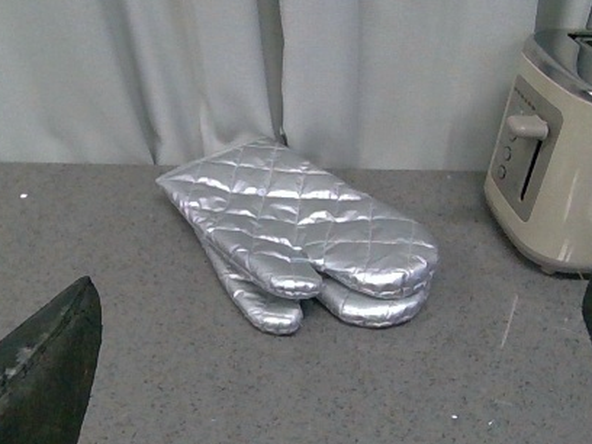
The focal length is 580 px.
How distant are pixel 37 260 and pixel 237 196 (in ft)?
0.645

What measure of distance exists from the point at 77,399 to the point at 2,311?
0.446m

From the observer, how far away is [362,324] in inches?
18.90

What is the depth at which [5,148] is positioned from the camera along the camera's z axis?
664mm

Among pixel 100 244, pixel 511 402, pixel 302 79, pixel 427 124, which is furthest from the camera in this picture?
pixel 427 124

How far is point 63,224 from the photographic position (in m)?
0.579

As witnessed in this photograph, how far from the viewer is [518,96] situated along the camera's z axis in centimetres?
52.8

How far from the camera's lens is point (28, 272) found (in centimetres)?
52.0

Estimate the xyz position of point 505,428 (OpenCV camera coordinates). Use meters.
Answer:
(0.145, 0.142, 0.411)

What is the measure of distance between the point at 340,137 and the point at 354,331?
0.258 meters

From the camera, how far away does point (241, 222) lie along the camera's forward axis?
1.749 feet

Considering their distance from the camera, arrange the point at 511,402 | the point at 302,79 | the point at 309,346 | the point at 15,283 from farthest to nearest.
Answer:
the point at 302,79 > the point at 15,283 > the point at 309,346 > the point at 511,402

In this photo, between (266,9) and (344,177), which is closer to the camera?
(266,9)

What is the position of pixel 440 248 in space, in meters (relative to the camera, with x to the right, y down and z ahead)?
(0.141, 0.026, 0.575)

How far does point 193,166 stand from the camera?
605 mm

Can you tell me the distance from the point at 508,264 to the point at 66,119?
0.496 m

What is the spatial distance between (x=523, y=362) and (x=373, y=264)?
137 millimetres

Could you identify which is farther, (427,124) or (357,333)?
(427,124)

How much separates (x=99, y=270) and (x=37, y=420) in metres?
0.472

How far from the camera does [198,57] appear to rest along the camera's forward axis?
599mm

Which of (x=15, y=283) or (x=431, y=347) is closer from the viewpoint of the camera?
(x=431, y=347)

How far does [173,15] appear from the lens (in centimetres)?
58.7

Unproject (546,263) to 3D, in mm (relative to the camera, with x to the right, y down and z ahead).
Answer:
(227, 37, 533)
